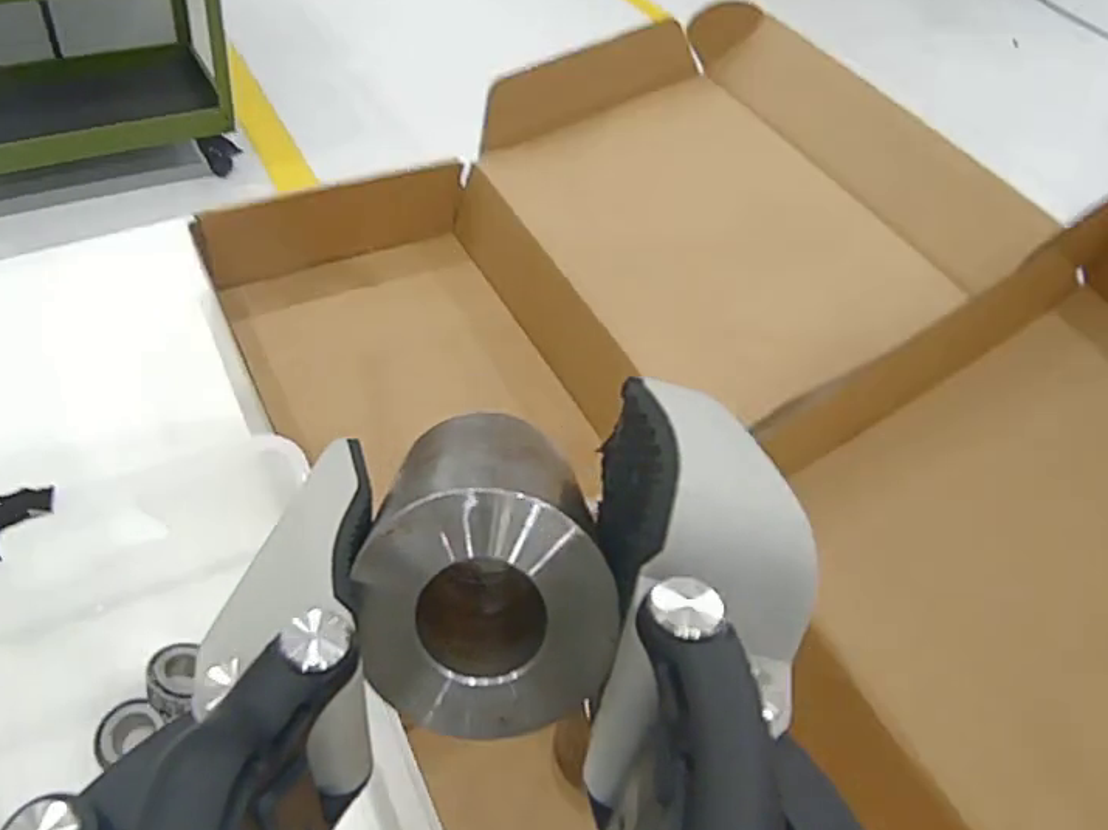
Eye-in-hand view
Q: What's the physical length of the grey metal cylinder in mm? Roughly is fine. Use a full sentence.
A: Physically, the grey metal cylinder is about 52 mm in length.
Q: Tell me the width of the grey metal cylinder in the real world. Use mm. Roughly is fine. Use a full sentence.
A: Measured across, the grey metal cylinder comes to 35 mm.
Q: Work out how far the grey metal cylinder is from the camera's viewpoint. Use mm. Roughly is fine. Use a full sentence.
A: Relative to the camera, the grey metal cylinder sits at a depth of 110 mm.
